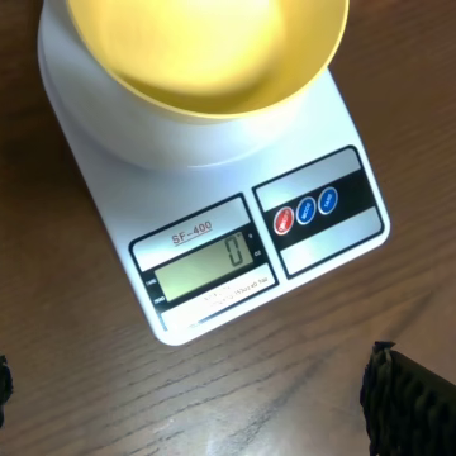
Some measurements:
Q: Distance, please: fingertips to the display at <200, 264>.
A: 12.6 centimeters
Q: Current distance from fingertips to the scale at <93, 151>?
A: 14.7 centimeters
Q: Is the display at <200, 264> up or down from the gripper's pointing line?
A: down
